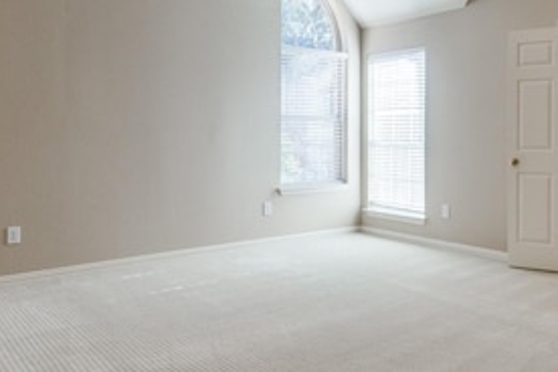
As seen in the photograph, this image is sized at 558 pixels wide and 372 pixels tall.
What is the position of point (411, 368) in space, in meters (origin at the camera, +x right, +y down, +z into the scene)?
(0.69, 0.92, 2.92)

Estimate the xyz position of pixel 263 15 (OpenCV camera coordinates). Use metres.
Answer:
(-0.13, -1.79, 5.92)

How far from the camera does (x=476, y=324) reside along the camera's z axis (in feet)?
11.5

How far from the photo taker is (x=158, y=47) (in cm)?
536

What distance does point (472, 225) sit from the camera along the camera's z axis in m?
5.46

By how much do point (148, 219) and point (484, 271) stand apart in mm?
3026

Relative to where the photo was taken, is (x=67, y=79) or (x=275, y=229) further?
(x=275, y=229)

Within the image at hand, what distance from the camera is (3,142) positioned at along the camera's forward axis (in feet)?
15.6

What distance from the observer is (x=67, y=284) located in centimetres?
485

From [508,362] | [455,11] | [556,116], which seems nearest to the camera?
[508,362]

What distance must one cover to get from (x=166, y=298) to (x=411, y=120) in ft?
10.7

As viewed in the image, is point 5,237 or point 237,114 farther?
point 237,114

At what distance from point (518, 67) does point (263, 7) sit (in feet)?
8.75

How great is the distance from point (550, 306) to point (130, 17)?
4178 mm

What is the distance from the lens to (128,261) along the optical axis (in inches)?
212

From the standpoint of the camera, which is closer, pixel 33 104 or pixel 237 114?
pixel 33 104

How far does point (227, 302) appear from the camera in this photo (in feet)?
13.9

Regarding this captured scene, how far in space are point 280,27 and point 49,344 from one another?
3825 mm

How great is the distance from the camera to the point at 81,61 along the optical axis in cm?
502

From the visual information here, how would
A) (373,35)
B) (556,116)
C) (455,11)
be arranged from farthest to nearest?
(373,35), (455,11), (556,116)

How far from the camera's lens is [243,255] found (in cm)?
563

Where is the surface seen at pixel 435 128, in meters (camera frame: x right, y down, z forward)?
(1.66, -0.61, 5.79)

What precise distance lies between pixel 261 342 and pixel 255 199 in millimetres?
2754
